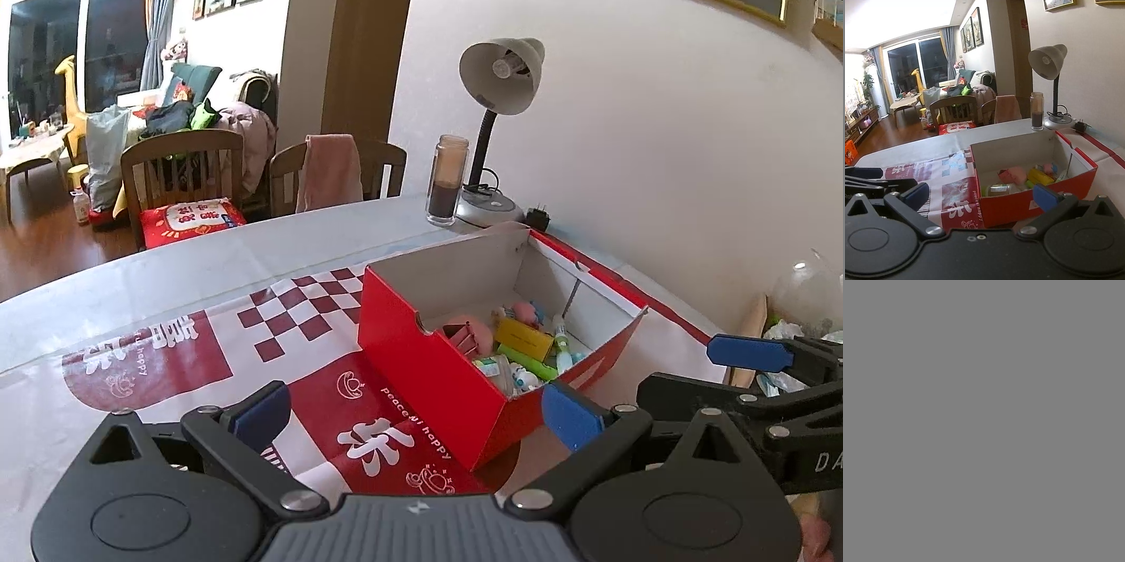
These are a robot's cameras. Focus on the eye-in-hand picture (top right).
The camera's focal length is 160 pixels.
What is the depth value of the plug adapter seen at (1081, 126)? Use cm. Roughly 65.5 centimeters.
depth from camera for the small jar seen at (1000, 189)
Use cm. Roughly 35.2 centimeters.
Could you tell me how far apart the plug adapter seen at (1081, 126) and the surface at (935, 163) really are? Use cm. Roughly 66.1 centimeters.
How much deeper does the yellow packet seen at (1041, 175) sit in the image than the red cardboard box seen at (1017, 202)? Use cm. Roughly 11.2 centimeters.
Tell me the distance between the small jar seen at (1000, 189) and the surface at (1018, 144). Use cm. Roughly 17.5 centimeters.
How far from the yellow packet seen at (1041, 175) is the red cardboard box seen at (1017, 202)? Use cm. Roughly 14.4 centimeters.
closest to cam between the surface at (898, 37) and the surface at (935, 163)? The surface at (935, 163).
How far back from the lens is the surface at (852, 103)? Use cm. Roughly 271.1 centimeters.
